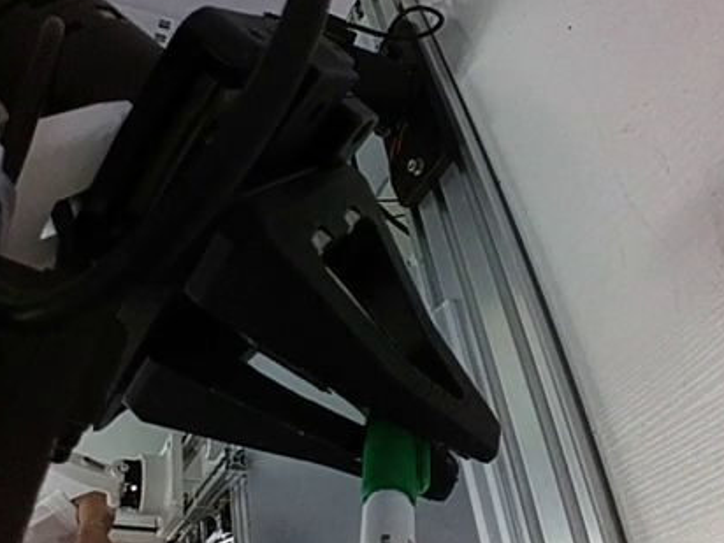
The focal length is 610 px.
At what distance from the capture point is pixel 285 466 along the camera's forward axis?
2.004ft

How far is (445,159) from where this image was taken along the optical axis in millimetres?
429

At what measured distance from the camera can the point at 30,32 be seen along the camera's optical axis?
0.117 metres

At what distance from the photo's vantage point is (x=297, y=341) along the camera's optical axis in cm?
11.3

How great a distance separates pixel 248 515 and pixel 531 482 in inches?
19.40

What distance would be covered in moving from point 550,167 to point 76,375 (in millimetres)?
334

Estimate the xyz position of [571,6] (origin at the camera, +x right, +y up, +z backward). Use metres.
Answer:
(0.136, 0.175, -0.355)

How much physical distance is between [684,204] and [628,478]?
0.135 m

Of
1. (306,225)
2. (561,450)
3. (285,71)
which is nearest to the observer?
(285,71)

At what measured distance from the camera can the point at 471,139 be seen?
1.388 feet

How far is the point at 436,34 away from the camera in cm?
51.4

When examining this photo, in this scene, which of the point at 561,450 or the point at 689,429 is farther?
the point at 561,450

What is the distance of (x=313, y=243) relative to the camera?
11.5 centimetres

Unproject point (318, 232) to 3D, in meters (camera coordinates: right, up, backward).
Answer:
(-0.009, 0.008, -0.126)

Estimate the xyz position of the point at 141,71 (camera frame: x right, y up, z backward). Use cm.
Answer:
(-4.9, 4.5, -12.4)

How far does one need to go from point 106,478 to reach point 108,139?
97.7 cm

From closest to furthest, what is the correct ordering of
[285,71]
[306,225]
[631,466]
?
[285,71]
[306,225]
[631,466]

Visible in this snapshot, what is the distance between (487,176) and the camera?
400mm

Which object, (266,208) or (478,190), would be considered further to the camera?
(478,190)

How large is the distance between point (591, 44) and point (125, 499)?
0.967m

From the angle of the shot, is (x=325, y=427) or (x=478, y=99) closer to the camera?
(x=325, y=427)

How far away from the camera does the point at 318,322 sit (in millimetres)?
112

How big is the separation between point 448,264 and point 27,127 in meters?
0.351
